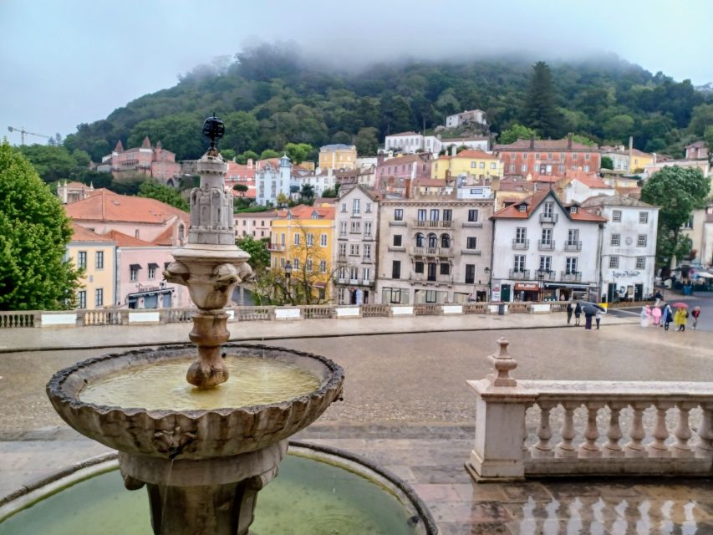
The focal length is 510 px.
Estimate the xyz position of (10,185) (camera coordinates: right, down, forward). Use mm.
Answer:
(-15834, -3729, 23281)

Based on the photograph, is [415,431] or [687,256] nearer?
[415,431]

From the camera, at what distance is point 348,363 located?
1736 centimetres

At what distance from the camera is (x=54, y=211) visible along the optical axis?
991 inches

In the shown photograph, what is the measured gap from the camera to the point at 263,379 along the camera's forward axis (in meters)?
5.29

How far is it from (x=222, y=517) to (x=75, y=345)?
17767mm

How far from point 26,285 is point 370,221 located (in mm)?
32293

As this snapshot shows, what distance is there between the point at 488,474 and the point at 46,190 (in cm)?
2663

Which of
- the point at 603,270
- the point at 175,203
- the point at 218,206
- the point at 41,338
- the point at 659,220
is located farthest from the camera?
the point at 175,203

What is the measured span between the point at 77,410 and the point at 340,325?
2282cm

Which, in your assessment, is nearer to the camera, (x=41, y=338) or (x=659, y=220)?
(x=41, y=338)

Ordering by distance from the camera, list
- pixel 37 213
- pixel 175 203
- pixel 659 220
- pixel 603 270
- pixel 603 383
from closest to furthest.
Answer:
1. pixel 603 383
2. pixel 37 213
3. pixel 603 270
4. pixel 659 220
5. pixel 175 203

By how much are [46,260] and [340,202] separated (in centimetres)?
3223

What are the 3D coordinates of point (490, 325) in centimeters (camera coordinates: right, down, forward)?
(729, 317, 2775)

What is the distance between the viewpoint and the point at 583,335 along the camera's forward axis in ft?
84.2

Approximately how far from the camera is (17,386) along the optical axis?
522 inches

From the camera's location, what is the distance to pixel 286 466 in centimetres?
616

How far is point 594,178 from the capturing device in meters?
66.9

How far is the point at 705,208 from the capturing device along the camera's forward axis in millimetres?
62438

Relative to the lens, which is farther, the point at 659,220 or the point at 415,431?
the point at 659,220

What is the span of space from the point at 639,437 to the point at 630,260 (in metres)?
43.3

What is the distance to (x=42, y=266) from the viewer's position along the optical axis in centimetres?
2342

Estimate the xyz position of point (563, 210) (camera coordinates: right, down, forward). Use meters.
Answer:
(17.56, -4.85, 43.09)
